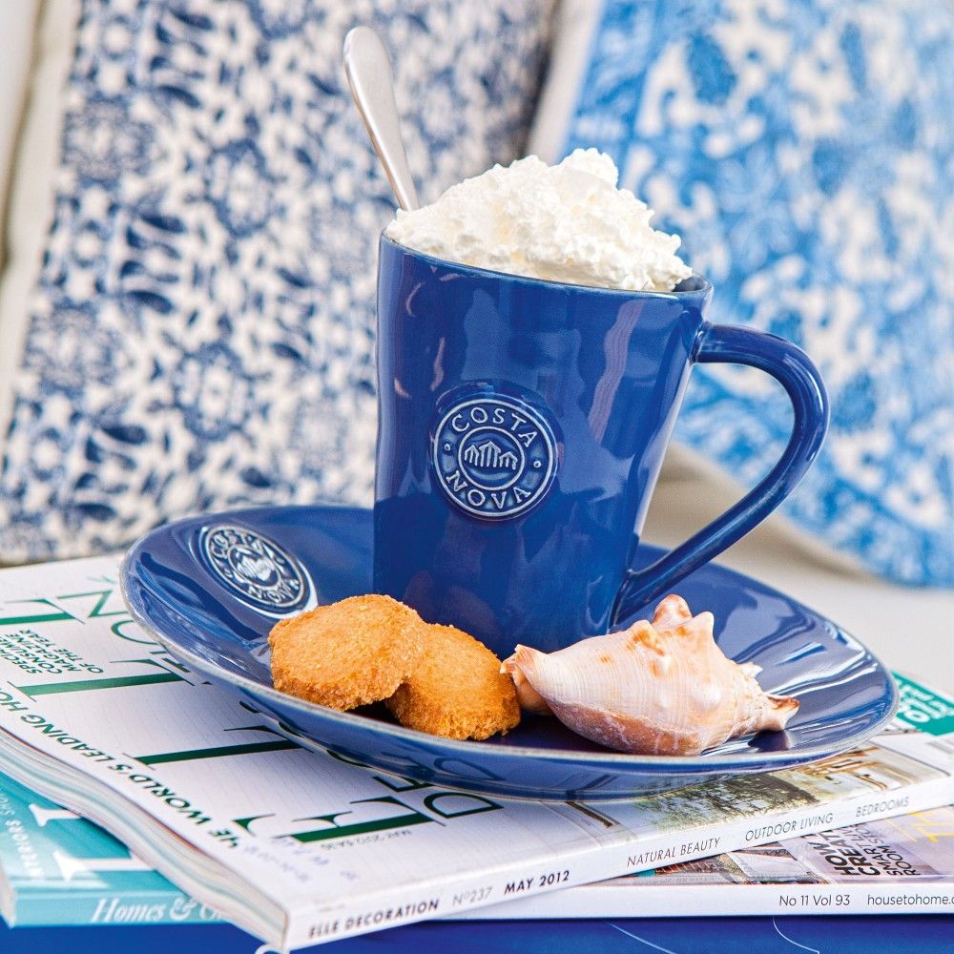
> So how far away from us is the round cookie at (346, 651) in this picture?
18.8in
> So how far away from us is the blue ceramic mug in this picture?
20.0in
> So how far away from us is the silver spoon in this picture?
23.4in
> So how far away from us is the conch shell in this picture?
18.7in
